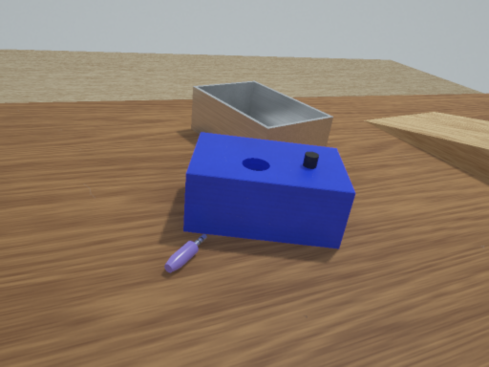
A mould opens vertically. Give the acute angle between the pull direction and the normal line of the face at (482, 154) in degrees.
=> 89°
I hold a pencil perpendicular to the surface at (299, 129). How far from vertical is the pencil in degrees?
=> 90°
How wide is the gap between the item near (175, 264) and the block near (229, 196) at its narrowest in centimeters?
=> 0.7 cm
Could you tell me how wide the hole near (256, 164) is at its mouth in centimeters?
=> 1.9 cm
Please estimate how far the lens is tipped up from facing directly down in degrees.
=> 61°
